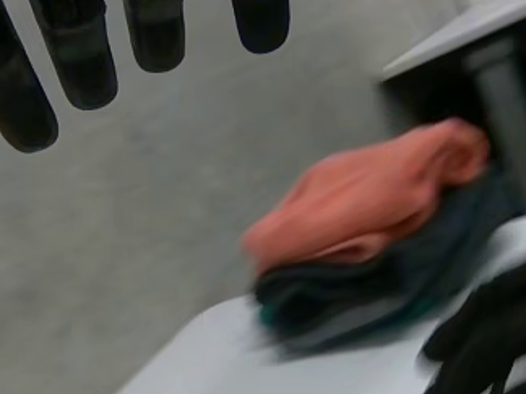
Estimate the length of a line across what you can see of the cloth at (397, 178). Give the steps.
Real size ≈ 25.6 cm
Edges: (254, 264), (479, 130)
Apparent size = √((479 − 254)² + (264 − 130)²) = 262 px
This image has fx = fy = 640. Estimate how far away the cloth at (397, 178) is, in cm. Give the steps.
Distance from the camera = focal length × real size / apparent size = 640 × 25.6 / 262 = 62.5 cm
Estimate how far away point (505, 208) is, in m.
0.644
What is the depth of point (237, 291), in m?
1.053
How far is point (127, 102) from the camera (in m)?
0.936
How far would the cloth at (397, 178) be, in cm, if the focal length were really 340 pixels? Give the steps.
Distance from the camera = focal length × real size / apparent size = 340 × 25.6 / 262 = 33.2 cm
